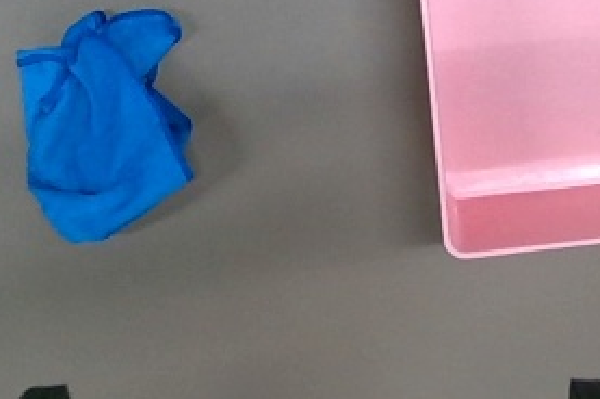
(1) Where should a robot be, right or left of the blue rag, to push it away from the side edge of the picture it's nearest?
Solution: left
(2) Which side of the image, left or right, is farther from the blue rag?
Solution: right
